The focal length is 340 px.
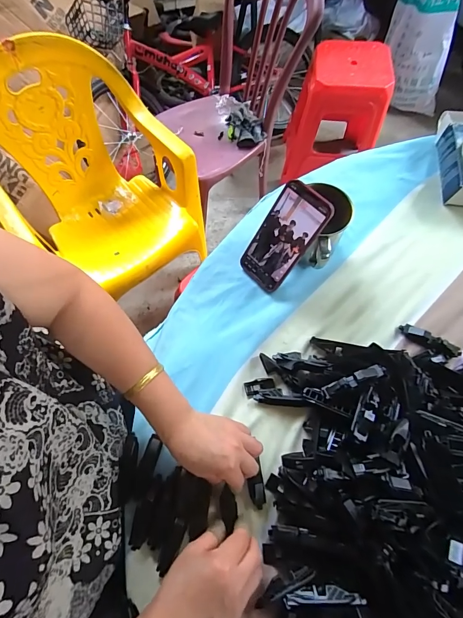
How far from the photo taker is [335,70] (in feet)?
4.484

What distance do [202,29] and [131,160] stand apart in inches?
30.77

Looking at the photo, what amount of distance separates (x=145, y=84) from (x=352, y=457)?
5.965 feet

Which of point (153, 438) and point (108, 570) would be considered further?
point (153, 438)

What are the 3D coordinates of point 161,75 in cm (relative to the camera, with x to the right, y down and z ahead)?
(-42.1, -140.4, 197.6)

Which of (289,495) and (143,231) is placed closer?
(289,495)

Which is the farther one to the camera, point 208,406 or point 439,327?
point 439,327

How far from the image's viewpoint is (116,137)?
156.2 centimetres

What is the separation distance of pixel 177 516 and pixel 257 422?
0.490 feet

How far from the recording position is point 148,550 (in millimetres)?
426

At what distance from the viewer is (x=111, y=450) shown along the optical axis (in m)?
0.404

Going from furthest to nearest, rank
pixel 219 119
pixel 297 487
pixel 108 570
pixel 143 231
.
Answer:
pixel 219 119
pixel 143 231
pixel 297 487
pixel 108 570

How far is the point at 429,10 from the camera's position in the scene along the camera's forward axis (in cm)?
165.6

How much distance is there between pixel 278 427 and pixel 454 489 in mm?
197

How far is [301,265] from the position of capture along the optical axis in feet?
1.882

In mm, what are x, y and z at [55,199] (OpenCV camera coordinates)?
(-612, -382, 1139)

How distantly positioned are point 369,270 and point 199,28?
1.840 meters

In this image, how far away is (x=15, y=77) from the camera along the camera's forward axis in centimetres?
89.6

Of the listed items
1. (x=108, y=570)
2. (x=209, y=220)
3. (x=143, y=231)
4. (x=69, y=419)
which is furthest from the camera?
(x=209, y=220)

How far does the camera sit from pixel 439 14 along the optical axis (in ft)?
5.298

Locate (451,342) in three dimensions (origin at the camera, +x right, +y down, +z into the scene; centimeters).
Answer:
(31.3, 4.6, 52.2)

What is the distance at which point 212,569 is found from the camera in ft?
1.142

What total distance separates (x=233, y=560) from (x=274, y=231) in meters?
0.401
